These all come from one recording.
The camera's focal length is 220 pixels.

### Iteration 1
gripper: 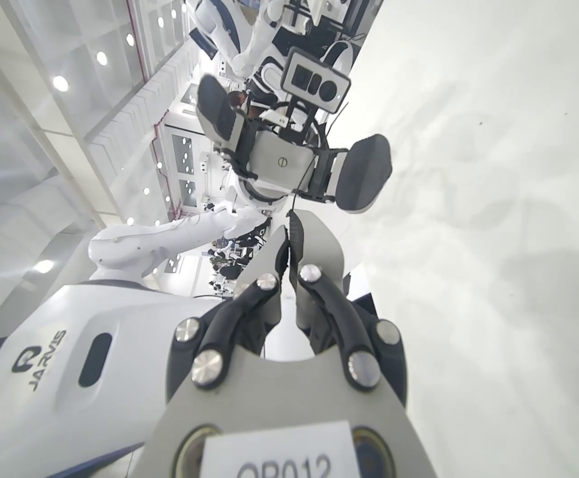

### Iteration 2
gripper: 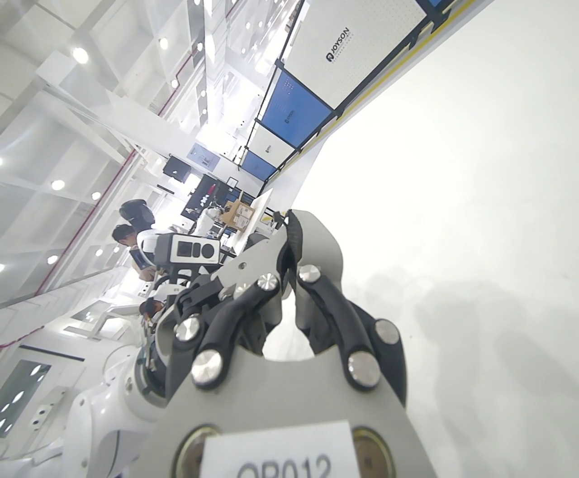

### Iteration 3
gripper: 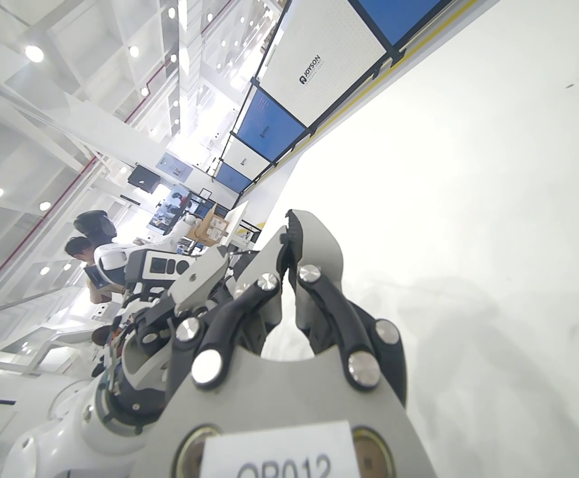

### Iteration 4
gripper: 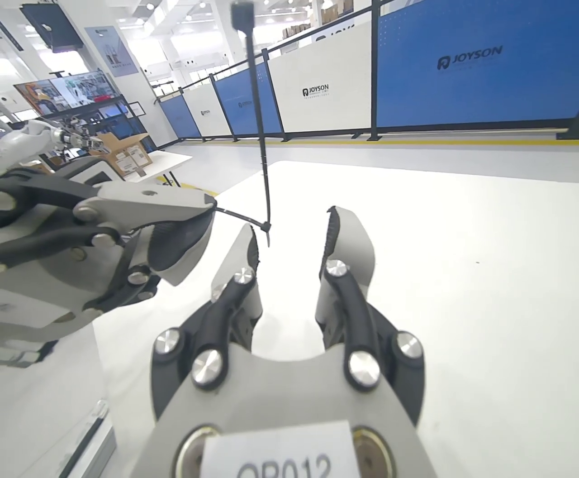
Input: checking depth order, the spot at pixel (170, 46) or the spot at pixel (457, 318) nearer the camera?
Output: the spot at pixel (457, 318)
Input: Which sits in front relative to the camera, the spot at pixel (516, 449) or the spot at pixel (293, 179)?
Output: the spot at pixel (516, 449)
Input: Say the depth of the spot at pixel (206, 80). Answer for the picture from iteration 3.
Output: 539.4 cm
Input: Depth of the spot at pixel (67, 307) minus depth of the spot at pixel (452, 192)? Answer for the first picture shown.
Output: 14.2 cm
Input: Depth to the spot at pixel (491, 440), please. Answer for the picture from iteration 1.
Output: 13.9 cm
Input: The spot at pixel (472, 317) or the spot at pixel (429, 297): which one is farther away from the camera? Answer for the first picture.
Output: the spot at pixel (429, 297)
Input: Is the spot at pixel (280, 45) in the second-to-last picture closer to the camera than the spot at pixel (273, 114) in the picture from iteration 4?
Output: yes
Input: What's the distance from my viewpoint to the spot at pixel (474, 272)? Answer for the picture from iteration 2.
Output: 14.5 cm
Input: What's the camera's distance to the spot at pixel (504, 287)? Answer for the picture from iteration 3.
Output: 13.0 cm
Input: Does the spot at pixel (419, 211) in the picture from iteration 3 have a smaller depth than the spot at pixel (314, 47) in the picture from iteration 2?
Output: yes
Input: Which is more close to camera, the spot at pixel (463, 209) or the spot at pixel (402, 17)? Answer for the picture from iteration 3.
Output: the spot at pixel (463, 209)
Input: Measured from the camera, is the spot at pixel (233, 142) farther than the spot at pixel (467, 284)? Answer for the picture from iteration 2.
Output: yes
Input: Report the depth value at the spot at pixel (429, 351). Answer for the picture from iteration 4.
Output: 18.6 cm
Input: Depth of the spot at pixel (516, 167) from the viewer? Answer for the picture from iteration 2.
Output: 15.3 cm
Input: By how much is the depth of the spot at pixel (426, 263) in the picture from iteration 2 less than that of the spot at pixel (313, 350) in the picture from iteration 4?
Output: 3.0 cm
